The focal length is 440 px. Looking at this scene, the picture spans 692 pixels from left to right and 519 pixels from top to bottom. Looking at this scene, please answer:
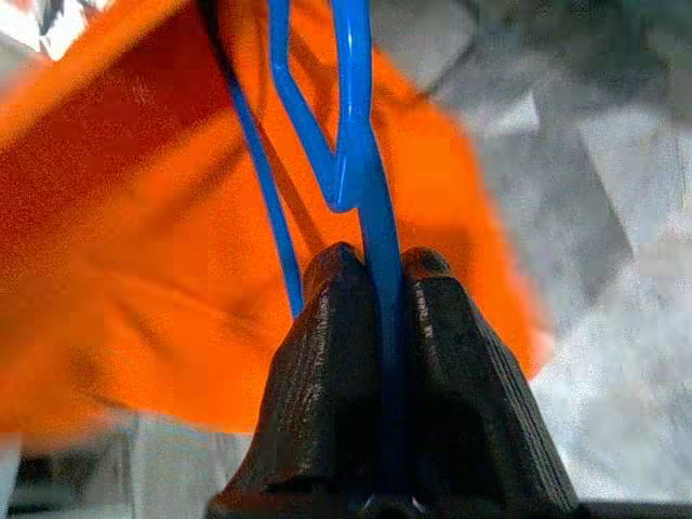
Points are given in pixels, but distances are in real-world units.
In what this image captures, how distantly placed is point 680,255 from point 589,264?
0.404 feet

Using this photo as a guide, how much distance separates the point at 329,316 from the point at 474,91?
3.649ft

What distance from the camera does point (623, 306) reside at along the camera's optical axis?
681 mm

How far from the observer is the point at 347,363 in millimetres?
63

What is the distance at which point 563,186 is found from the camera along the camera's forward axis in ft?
2.685

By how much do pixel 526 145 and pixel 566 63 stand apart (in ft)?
0.638

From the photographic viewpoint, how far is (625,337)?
66.4 centimetres

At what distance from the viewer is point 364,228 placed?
8.2cm

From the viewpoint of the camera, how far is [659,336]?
2.087ft

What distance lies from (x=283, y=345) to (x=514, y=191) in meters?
0.900

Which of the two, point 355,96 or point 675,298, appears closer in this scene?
point 355,96

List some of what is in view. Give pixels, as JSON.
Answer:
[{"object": "hanger", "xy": [362, 185]}]

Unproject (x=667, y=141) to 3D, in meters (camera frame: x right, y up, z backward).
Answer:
(0.534, 0.186, -0.724)

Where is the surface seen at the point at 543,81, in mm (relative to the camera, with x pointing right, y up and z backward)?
(422, 367, -931)

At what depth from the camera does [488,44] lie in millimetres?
1077

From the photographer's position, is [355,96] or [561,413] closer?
[355,96]

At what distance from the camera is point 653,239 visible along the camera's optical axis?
68.5cm

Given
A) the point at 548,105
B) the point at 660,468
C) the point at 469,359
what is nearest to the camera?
the point at 469,359
